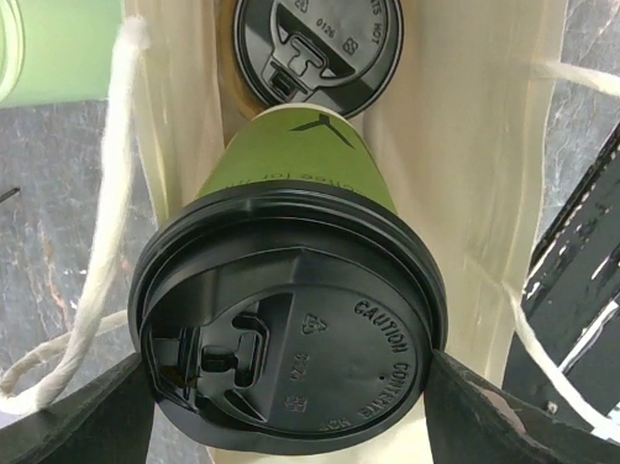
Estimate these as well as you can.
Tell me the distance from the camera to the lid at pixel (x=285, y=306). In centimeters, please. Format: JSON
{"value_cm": 12.9}
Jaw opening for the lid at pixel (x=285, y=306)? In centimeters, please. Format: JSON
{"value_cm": 8.0}
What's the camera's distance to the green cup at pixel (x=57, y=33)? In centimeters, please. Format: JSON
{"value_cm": 36.6}
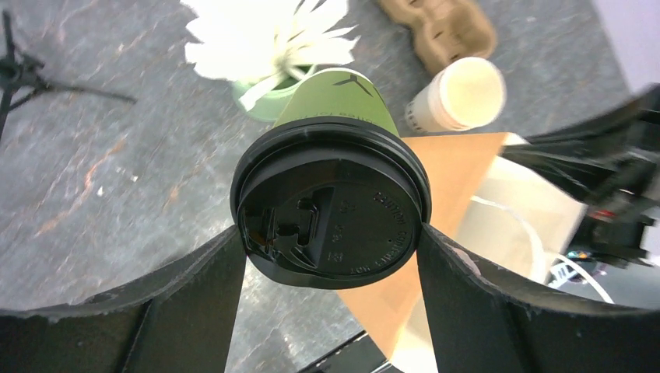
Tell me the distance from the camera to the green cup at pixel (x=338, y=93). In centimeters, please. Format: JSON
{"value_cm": 16.0}
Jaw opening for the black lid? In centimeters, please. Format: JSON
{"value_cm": 8.1}
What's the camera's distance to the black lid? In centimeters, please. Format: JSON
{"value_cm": 13.1}
